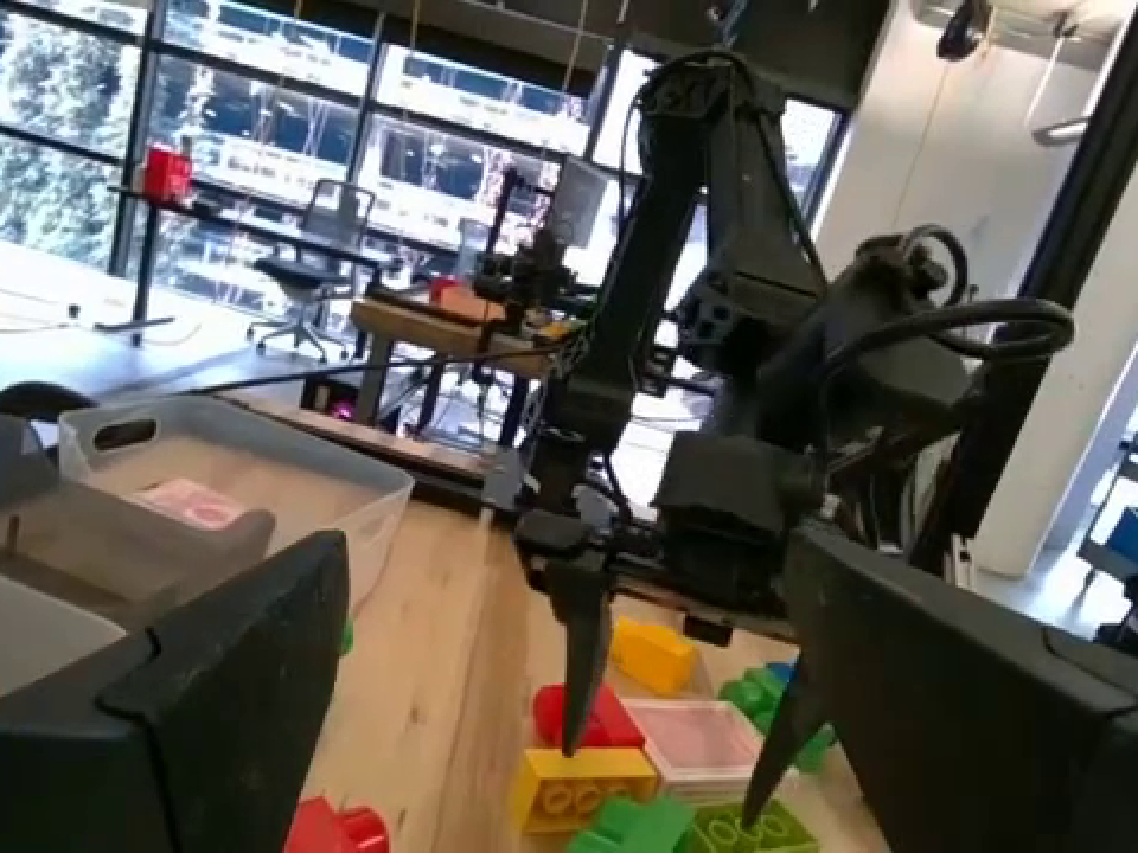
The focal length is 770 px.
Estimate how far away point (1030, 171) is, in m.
3.87
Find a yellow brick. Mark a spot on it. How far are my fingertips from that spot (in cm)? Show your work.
Where the fingertips would meet: pixel (580, 568), depth: about 11.0 cm
Yellow brick: pixel (565, 785), depth: about 35.0 cm
Ahead = object depth - fingertip depth = 35.0 - 11.0 = 24.0 cm
Right of the fingertips: about 1.5 cm
Down from the fingertips: about 14.2 cm
Distance = sqrt(ahead^2 + right^2 + down^2) = sqrt(24.0^2 + 1.5^2 + 14.2^2) = 27.9 cm
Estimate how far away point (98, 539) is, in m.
0.45
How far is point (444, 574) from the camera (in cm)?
59.0
